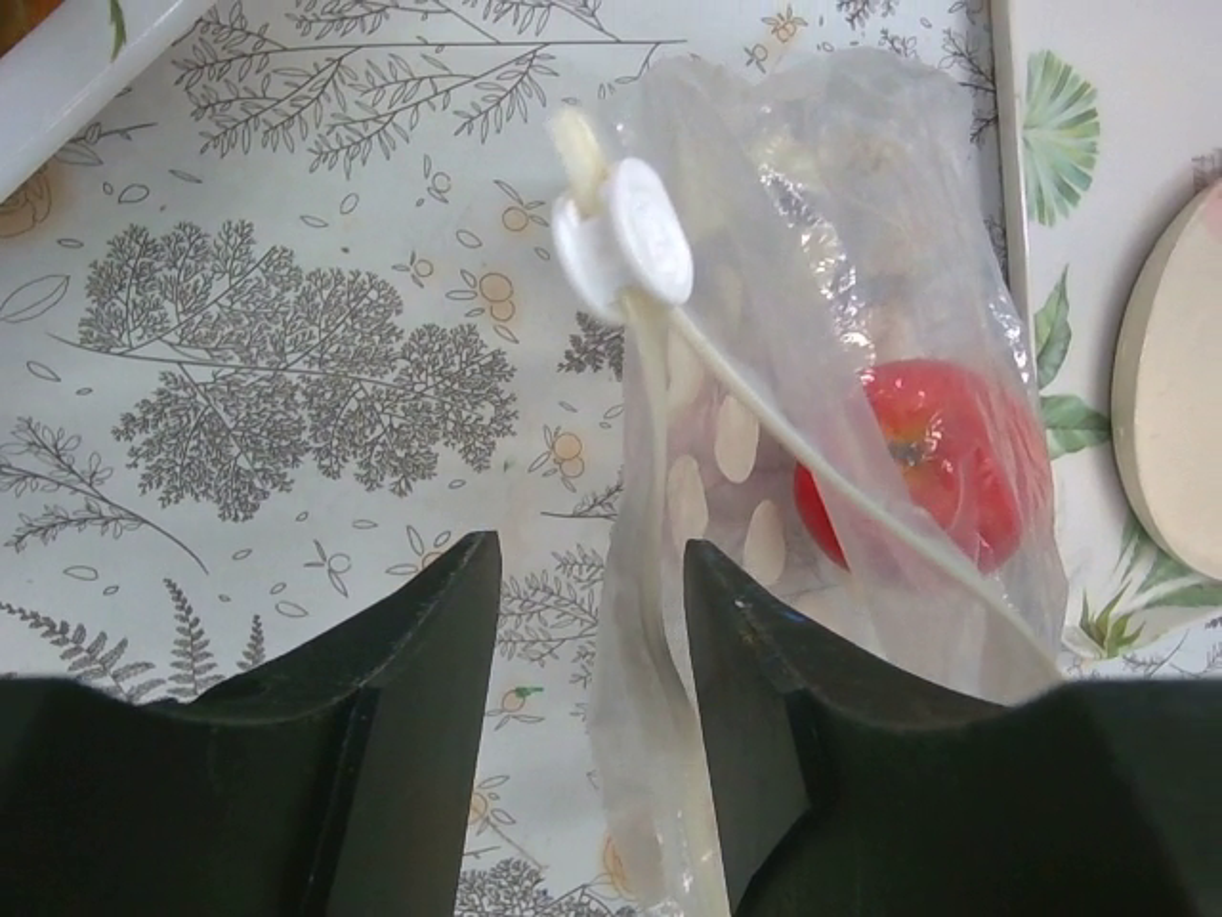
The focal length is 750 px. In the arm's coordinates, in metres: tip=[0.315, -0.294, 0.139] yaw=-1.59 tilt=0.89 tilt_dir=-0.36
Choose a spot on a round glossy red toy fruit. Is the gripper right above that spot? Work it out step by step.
Round glossy red toy fruit: pixel (965, 444)
Spot straight below the gripper: (463, 500)
Error right in the picture ≈ 0.147 m
Error up in the picture ≈ 0.021 m
Picture right, in the arm's axes = (cos(yaw), sin(yaw)) = (cos(-1.59), sin(-1.59)) = (-0.019, -1.000)
Picture up, in the arm's axes = (-sin(yaw), cos(yaw)) = (1.000, -0.019)
Move = error right × picture right + error up × picture up = 0.147 × (-0.019, -1.000) + 0.021 × (1.000, -0.019) = (0.018, -0.147) m
New position = tip + move = (0.315, -0.294) + (0.018, -0.147) = (0.333, -0.441) m
Distance to move = √(0.018² + (-0.147)²) = 0.148 m
Lined up (within 0.02 m)? 0.148 ≥ 0.02, so no
